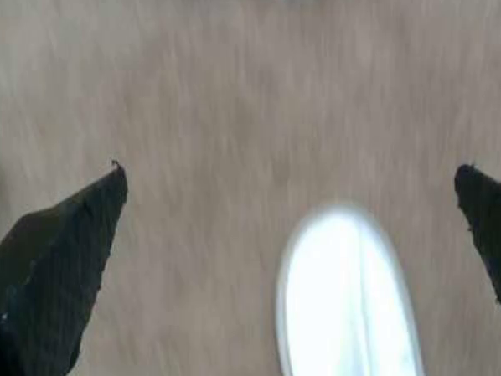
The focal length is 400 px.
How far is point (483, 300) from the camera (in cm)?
35.3
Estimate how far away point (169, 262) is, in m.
0.371
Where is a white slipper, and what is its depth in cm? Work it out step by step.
Location: (348, 340)
Opposite edges: (278, 344), (413, 321)
Size in the image = √((413 - 278)² + (344 - 321)²) = 137 px
Real size ≈ 11.7 cm
Depth = focal length × real size / size in the image = 400 × 11.7 / 137 = 34.2 cm
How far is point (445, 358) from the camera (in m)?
0.339
